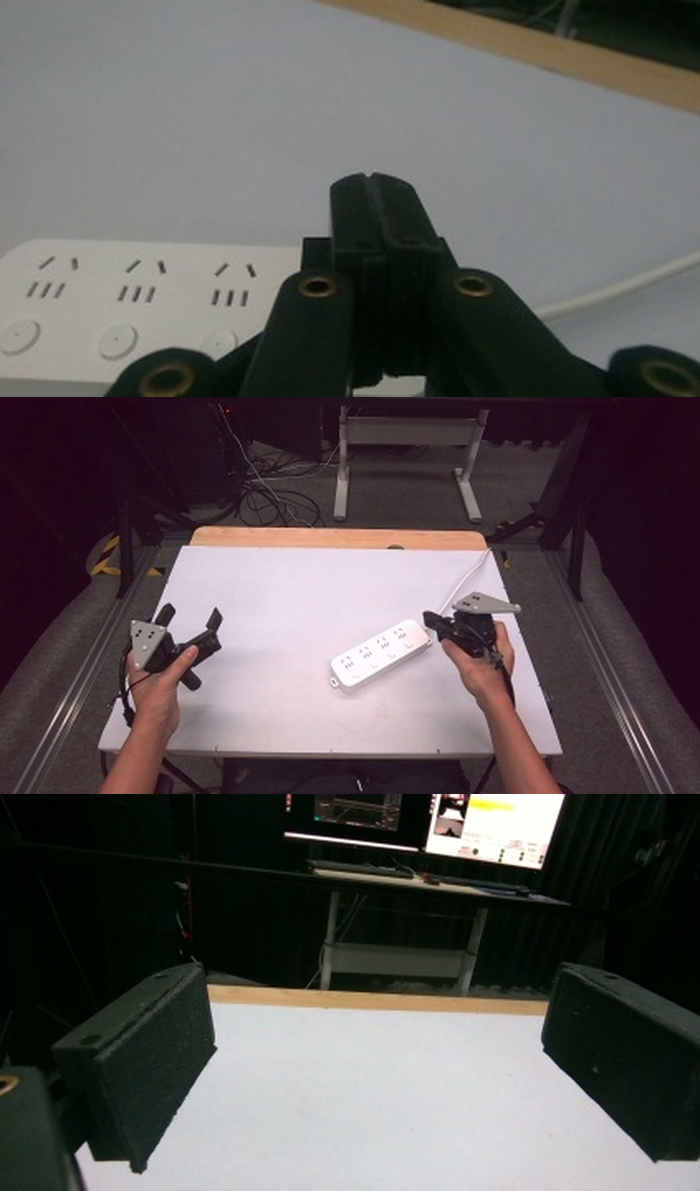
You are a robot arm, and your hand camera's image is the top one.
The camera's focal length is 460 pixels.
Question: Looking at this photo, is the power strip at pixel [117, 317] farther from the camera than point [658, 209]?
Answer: no

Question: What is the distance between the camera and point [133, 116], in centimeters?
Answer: The camera is 33.3 cm from point [133, 116].

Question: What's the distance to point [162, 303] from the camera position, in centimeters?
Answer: It's about 19.7 cm away.

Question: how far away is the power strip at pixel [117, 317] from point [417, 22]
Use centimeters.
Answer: Around 39.7 cm, point to point.

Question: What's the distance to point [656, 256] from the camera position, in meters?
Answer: It's 0.258 m away.

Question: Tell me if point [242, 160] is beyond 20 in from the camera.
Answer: no

